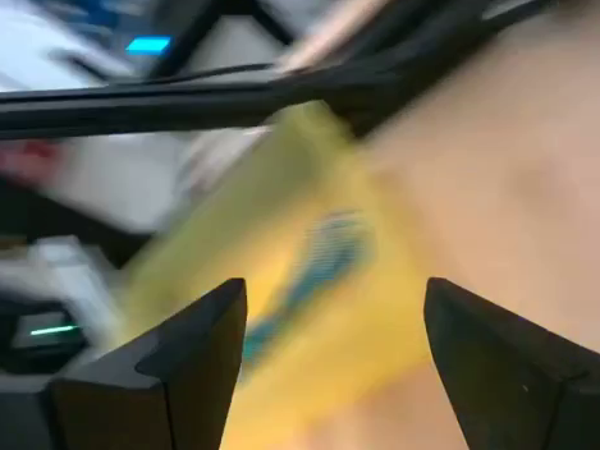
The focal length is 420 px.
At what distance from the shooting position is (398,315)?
6.39 inches

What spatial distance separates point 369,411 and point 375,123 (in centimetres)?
15.9

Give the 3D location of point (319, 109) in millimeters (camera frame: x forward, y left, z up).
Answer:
(244, -11, 68)

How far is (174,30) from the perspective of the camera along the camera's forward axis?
55.7 cm

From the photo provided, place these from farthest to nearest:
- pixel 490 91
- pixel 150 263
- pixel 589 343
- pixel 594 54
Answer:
1. pixel 150 263
2. pixel 490 91
3. pixel 594 54
4. pixel 589 343

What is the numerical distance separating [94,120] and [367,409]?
21.0 cm

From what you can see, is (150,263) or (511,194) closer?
(511,194)

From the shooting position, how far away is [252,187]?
236 millimetres

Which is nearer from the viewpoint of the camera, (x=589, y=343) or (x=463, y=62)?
(x=589, y=343)

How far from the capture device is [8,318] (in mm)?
446

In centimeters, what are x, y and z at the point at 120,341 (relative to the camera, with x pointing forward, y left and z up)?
(29.3, 12.8, -8.4)

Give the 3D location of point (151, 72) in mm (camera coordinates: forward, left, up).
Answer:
(575, 208, 215)

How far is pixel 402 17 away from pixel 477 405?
0.23 metres

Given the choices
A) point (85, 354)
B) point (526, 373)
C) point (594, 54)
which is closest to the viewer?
point (526, 373)

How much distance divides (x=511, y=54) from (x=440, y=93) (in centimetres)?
3.7

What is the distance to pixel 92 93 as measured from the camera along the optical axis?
0.23 meters

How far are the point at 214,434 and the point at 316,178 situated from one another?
172 millimetres

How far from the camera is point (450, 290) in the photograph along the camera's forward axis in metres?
0.10

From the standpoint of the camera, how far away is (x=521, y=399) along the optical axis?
0.219 ft

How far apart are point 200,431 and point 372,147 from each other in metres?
0.20

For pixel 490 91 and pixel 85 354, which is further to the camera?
pixel 85 354

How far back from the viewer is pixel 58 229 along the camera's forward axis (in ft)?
0.98

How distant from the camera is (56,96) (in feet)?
0.77
